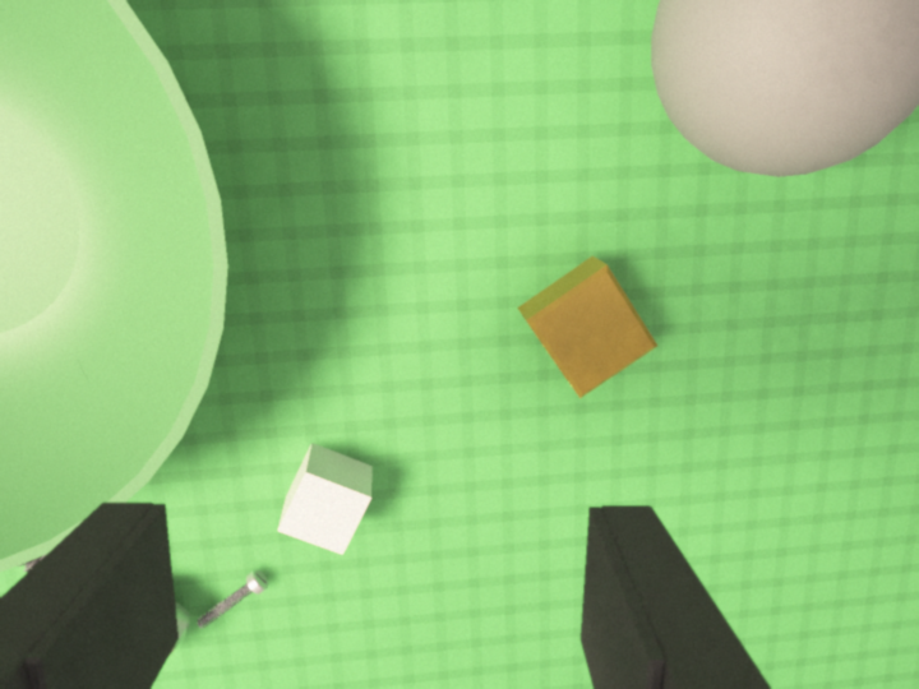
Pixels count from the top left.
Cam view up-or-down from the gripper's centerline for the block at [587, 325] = up
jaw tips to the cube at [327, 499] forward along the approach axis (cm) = 9.7
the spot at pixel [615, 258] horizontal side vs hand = right
